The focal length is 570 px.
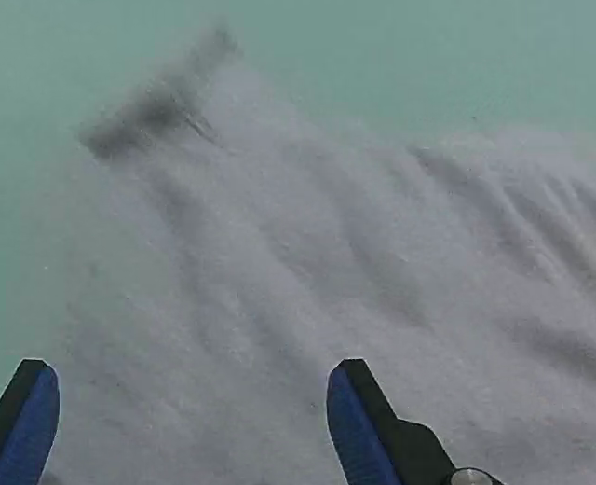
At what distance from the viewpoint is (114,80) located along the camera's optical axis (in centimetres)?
33.6

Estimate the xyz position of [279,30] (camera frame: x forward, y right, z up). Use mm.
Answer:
(396, -10, 152)

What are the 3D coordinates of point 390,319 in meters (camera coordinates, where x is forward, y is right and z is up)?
(0.255, 0.042, -0.034)

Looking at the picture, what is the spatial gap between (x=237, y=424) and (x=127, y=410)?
4.4cm

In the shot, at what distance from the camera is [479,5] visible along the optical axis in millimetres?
488

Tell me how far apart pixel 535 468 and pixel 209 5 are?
0.371m

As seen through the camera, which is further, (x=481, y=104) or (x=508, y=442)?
(x=481, y=104)

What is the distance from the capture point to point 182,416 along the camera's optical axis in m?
0.220

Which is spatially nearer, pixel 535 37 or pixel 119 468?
pixel 119 468

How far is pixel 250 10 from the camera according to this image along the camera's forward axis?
40.9cm

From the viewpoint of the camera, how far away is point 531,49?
458 mm

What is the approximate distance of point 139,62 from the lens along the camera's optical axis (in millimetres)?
349

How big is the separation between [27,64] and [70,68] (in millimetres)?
30

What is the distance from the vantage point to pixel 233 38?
14.91 inches

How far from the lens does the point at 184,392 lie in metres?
0.227

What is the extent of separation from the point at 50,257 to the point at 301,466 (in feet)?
0.486

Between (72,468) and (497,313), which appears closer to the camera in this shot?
(72,468)
